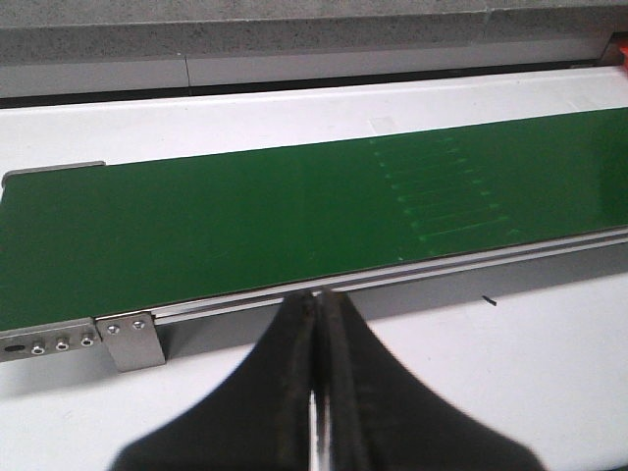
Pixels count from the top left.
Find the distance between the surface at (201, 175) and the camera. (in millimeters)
It's 406 millimeters away.
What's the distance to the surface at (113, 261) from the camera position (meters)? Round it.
0.34 meters from the camera.
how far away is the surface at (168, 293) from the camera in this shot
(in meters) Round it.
0.32 meters or so.
